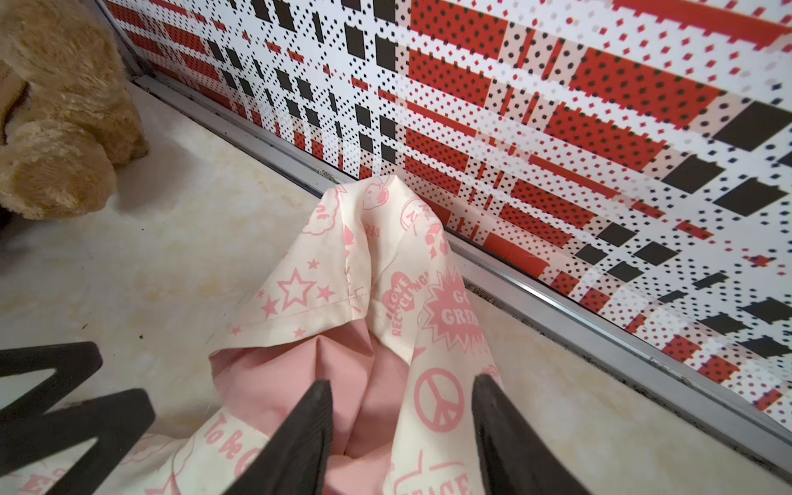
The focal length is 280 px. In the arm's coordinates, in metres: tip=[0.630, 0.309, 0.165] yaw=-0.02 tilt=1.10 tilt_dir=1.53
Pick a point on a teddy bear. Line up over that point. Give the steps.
Teddy bear: pixel (70, 119)
Spot straight below the gripper: (389, 433)
Offset right in the image ≈ -0.315 m
Offset up in the image ≈ 0.225 m
Image right, in the arm's axes = (cos(yaw), sin(yaw)) = (cos(-0.02), sin(-0.02)) = (1.000, -0.020)
Image up, in the arm's axes = (-sin(yaw), cos(yaw)) = (0.020, 1.000)
Move = offset right × image right + offset up × image up = -0.315 × (1.000, -0.020) + 0.225 × (0.020, 1.000) = (-0.310, 0.231) m
New position = tip + move = (0.630, 0.309) + (-0.310, 0.231) = (0.320, 0.540) m
Distance to move = √((-0.310)² + 0.231²) = 0.387 m
Lined up already (within 0.02 m)? 0.387 ≥ 0.02, so no
